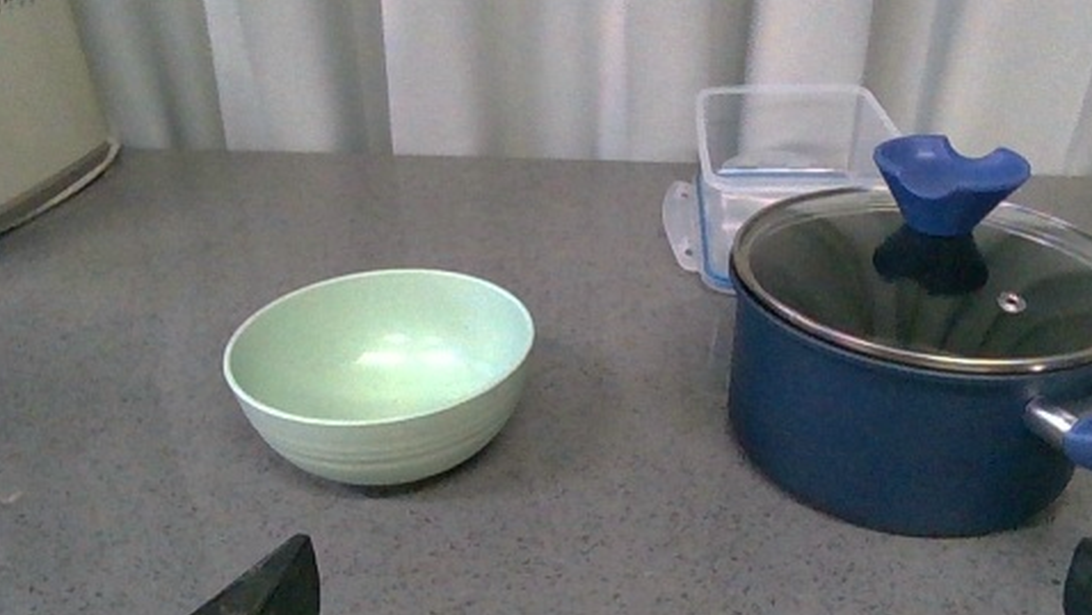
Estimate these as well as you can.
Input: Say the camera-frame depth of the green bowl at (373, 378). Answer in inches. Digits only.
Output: 18.0
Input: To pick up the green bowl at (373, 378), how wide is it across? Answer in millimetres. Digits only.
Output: 124
